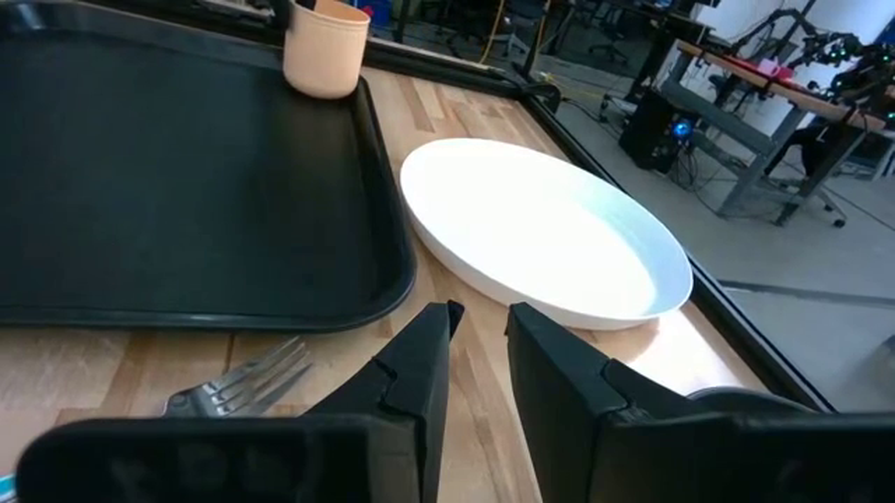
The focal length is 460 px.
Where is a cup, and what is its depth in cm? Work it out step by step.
Position in the image: (325, 44)
Edges: (284, 43), (363, 54)
Span in the image = √((363 - 284)² + (54 - 43)²) = 80 px
Physical span ≈ 8.5 cm
Depth = focal length · physical span / span in the image = 460 · 8.5 / 80 = 48.9 cm
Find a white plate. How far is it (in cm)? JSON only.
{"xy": [536, 231], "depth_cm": 42.8}
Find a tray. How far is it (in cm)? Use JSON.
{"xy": [200, 204], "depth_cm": 32.3}
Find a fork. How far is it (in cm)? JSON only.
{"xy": [238, 396], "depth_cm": 21.2}
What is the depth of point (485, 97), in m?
0.717
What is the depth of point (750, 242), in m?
3.087
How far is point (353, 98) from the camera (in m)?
0.535
